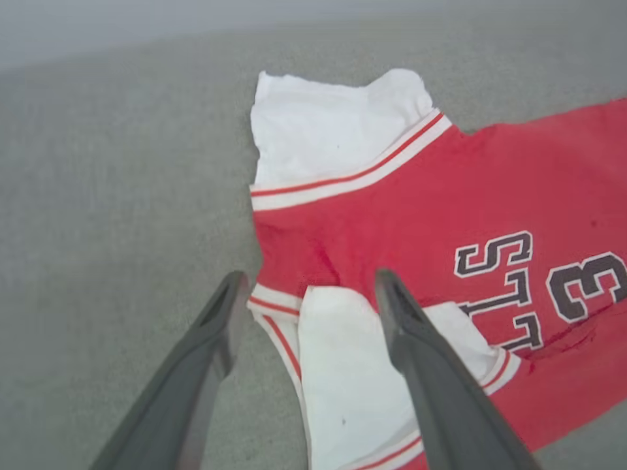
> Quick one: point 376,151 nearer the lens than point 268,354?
no
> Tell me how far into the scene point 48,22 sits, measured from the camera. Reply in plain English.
13.5 inches or so.
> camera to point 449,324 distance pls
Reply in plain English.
Close to 8.2 inches.
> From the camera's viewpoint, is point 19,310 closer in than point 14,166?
yes
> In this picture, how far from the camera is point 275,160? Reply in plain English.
Roughly 9.2 inches from the viewpoint.
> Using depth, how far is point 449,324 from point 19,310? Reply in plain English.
My estimate is 11.3 inches.
